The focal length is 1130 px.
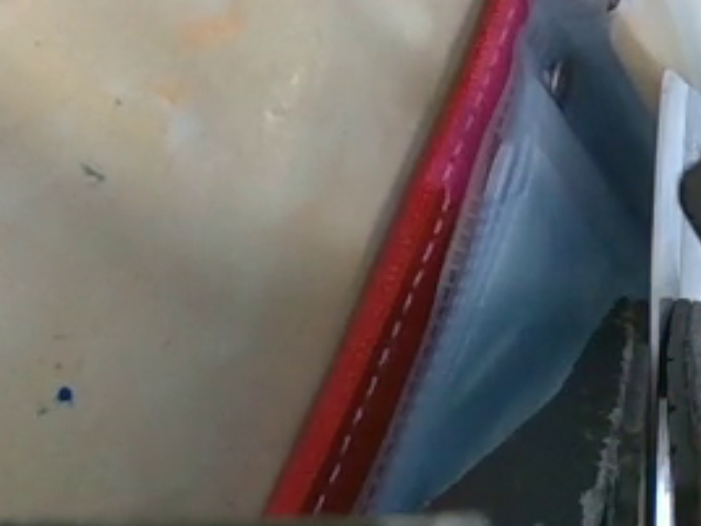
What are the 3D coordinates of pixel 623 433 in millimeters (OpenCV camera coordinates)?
(24, 15, 97)

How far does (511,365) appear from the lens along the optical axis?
0.13 meters

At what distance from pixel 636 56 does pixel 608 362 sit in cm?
4.6

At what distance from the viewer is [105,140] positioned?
0.09 meters

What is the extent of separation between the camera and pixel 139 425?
0.10 meters

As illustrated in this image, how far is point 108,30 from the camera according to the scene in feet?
0.30

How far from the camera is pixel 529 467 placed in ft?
0.30

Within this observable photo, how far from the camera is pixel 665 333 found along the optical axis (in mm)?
129

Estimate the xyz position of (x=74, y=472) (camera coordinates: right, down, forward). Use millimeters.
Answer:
(-20, 16, 97)

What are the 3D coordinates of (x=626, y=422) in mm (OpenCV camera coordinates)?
(24, 14, 100)

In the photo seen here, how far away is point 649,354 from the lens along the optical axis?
0.12m

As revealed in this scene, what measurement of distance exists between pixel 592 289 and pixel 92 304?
75 millimetres

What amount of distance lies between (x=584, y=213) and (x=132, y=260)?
6.6 centimetres

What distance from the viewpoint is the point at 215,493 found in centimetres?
10.9

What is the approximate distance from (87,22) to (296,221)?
0.096 ft

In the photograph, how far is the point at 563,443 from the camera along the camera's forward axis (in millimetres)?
94
